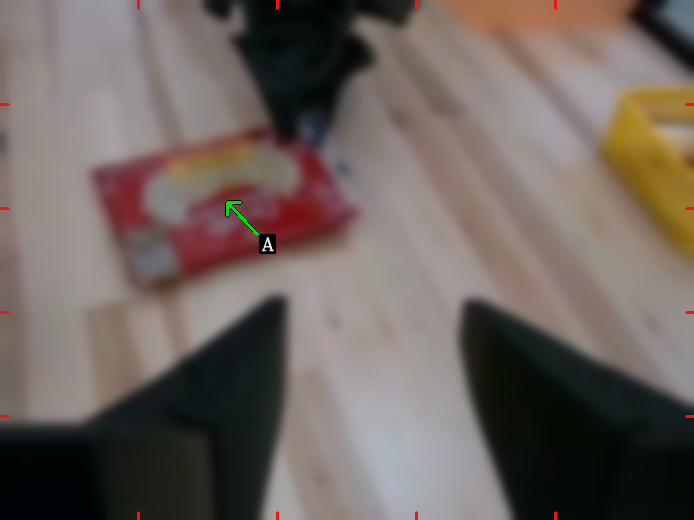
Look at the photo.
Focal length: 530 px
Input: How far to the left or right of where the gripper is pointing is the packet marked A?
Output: 0.080 m to the left
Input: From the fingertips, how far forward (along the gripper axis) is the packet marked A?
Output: approx. 0.249 m
